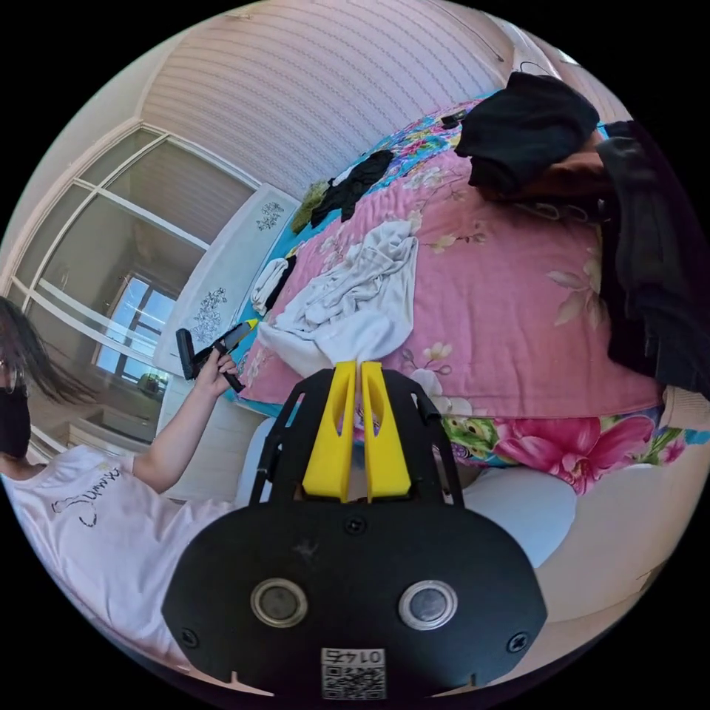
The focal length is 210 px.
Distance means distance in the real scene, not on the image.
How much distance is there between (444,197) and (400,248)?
7.32 inches

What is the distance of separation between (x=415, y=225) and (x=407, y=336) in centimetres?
28.5

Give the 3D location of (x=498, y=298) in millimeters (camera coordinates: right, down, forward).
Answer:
(179, -83, 223)

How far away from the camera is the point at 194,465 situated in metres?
1.053

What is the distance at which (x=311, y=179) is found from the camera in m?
1.325

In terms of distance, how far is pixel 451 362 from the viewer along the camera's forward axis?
0.247 metres

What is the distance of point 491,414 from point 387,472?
204 millimetres

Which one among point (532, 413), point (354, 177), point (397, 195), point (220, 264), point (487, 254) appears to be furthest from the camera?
point (220, 264)

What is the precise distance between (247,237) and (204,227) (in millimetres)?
478

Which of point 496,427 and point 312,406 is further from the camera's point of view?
point 496,427

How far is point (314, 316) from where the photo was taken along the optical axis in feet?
1.636

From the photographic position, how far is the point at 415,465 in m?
0.064

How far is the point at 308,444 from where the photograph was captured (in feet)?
0.234

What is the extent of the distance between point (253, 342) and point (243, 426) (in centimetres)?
75.7

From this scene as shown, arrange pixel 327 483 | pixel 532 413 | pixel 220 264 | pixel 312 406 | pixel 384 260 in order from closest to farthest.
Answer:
pixel 327 483 → pixel 312 406 → pixel 532 413 → pixel 384 260 → pixel 220 264

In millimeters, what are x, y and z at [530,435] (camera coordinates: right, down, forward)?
(188, 78, 173)

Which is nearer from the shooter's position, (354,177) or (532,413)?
(532,413)

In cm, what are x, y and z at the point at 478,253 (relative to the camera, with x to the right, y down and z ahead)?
(18.3, -16.7, 26.0)

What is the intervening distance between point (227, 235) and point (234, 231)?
0.066 m

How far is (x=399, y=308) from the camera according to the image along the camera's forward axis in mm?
335

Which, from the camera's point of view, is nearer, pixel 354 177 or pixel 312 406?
pixel 312 406

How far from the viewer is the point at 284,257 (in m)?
1.136

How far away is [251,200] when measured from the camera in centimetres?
128.0
